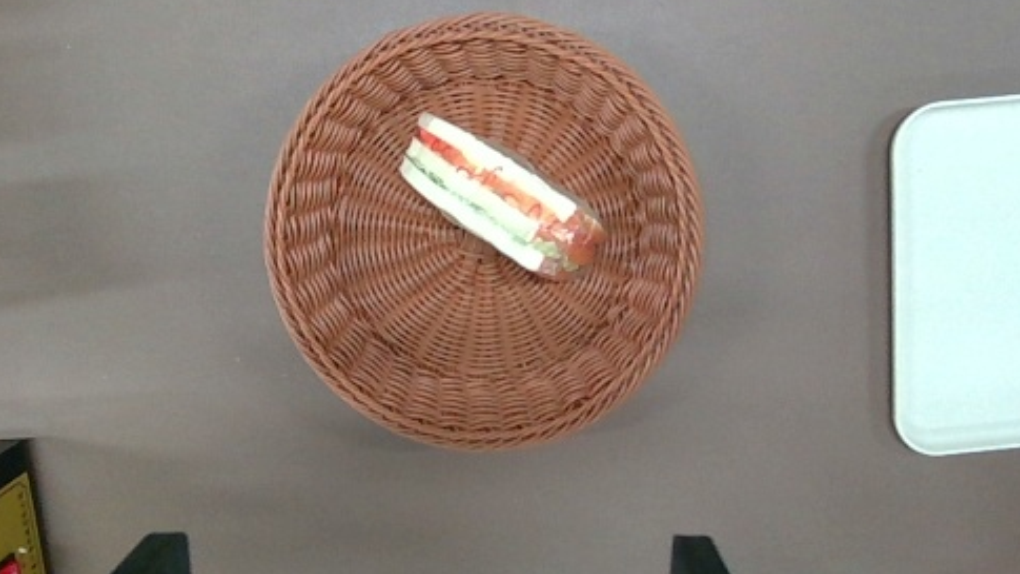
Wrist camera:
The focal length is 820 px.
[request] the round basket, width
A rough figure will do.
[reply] Somewhere near 12 in.
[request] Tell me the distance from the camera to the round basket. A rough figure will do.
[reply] Around 23 in.
